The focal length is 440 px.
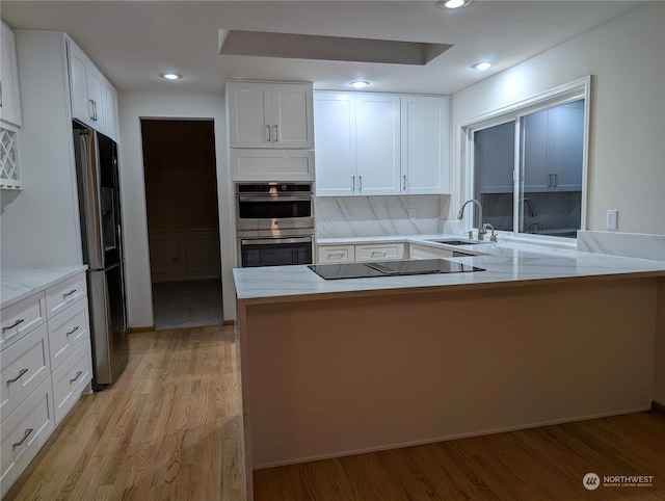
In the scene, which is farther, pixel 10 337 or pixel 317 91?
pixel 317 91

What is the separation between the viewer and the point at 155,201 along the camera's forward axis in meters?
7.20

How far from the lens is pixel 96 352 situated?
300cm

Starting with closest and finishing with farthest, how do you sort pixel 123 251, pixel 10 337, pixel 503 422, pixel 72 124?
pixel 10 337 → pixel 503 422 → pixel 72 124 → pixel 123 251

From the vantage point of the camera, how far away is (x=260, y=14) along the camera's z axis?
97.8 inches

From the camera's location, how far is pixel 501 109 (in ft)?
12.3

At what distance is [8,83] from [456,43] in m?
2.77

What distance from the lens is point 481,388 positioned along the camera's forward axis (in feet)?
7.38

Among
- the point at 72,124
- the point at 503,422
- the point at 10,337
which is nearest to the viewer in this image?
the point at 10,337

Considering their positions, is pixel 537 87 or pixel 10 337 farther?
pixel 537 87

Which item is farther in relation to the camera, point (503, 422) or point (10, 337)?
point (503, 422)

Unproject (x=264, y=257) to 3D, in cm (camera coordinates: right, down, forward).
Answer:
(-61, 6, 397)

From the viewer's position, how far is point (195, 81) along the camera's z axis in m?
3.80

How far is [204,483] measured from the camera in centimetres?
194

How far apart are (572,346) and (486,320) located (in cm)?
54

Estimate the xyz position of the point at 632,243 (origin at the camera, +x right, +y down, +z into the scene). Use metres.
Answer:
(1.75, -0.04, 2.59)

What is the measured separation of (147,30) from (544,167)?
3.01 meters

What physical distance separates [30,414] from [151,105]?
9.81ft

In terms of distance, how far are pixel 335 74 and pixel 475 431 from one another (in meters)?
2.88

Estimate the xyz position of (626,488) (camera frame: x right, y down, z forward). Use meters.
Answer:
(1.23, 0.99, 1.85)

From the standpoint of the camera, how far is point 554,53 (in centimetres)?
311

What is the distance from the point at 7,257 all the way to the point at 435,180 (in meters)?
3.65

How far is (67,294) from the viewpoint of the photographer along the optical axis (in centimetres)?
255
